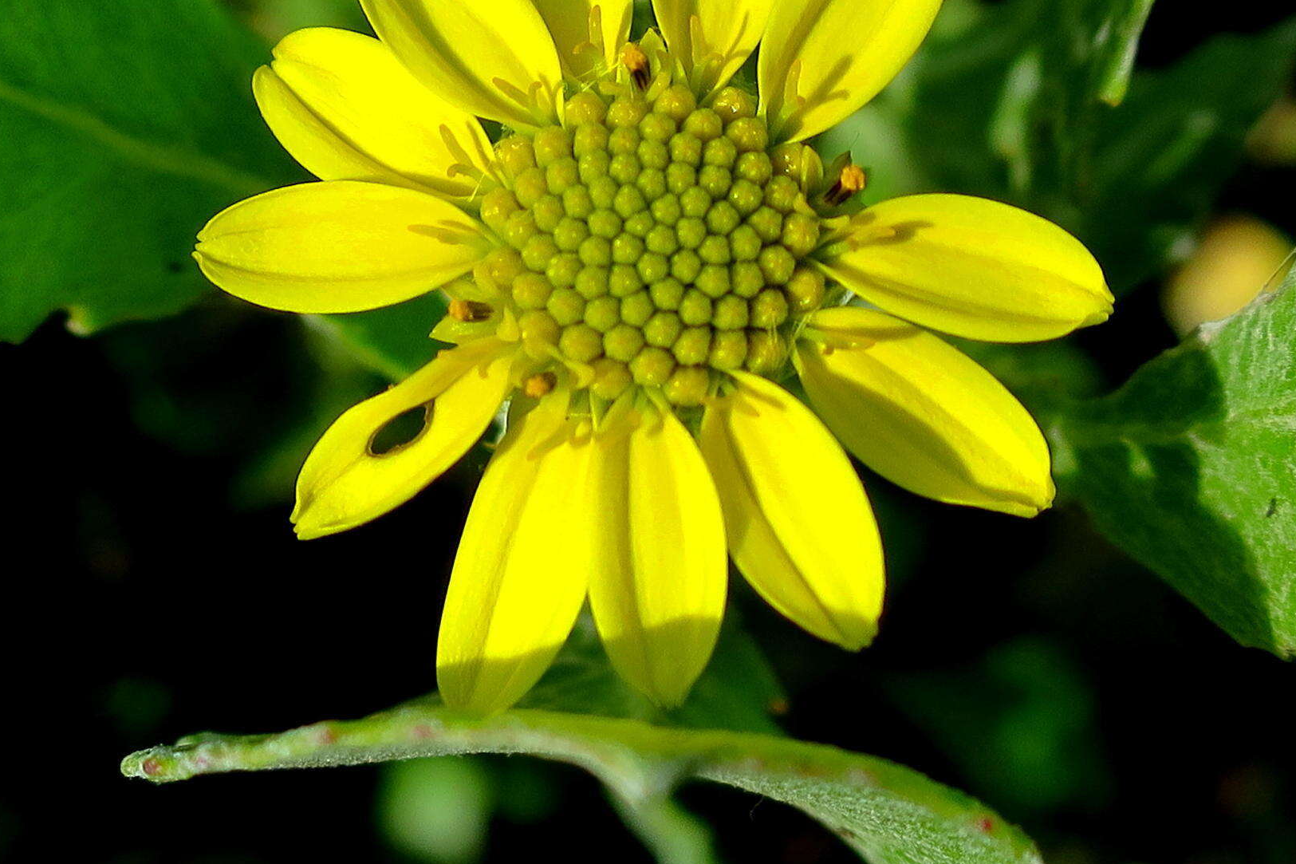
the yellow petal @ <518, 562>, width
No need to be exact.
4mm.

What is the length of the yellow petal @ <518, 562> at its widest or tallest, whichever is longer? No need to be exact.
11mm.

